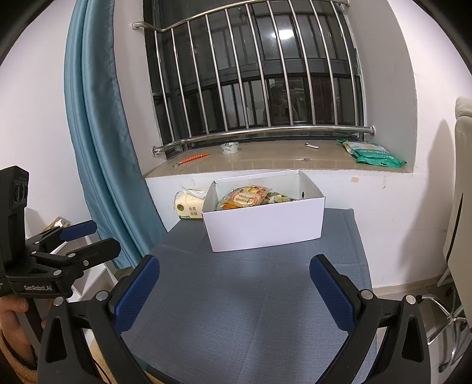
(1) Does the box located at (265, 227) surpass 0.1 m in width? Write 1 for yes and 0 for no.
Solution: 1
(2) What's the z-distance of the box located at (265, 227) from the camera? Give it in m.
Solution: 0.418
